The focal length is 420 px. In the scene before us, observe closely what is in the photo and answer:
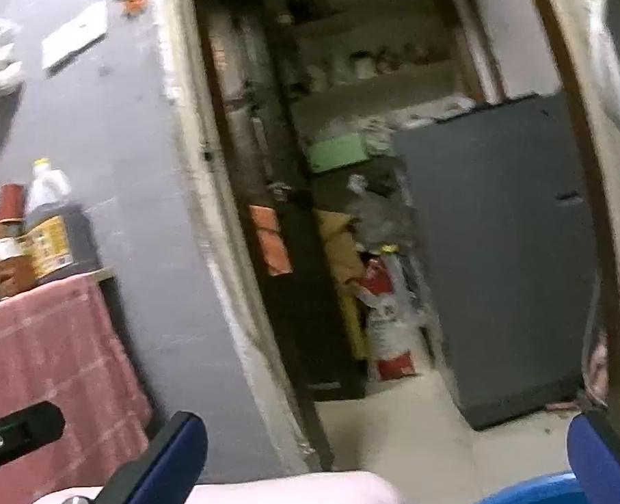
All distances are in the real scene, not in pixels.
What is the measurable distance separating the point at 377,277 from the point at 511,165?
76.7cm

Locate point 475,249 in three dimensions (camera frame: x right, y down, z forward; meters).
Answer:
(0.403, -0.012, 0.975)

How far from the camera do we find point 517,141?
935 mm

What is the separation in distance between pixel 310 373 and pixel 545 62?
1.390 m

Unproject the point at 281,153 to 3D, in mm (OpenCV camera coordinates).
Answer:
(-108, -359, 1509)

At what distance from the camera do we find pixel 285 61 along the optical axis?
1873 millimetres

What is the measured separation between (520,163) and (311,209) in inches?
31.56

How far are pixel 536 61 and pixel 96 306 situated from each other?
1.367 m

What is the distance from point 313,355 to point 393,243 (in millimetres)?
547

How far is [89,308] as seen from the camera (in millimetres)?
650

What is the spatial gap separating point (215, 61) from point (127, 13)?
22.5 centimetres

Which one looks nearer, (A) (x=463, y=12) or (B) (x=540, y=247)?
(B) (x=540, y=247)

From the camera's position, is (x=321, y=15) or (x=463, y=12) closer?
(x=463, y=12)

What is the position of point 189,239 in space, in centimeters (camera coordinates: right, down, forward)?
(-21.4, -2.5, 72.0)

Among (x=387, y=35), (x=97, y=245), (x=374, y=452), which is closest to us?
(x=97, y=245)

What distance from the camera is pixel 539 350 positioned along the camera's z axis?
98.1 centimetres

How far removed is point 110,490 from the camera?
7.4 cm

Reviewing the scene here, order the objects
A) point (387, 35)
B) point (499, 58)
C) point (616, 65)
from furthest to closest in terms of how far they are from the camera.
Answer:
1. point (387, 35)
2. point (499, 58)
3. point (616, 65)

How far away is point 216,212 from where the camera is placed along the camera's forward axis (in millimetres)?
713

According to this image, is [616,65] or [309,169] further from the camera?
[309,169]

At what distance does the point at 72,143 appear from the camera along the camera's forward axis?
740mm

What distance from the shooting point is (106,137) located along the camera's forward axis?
72.5 centimetres

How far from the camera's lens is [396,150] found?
0.985 meters
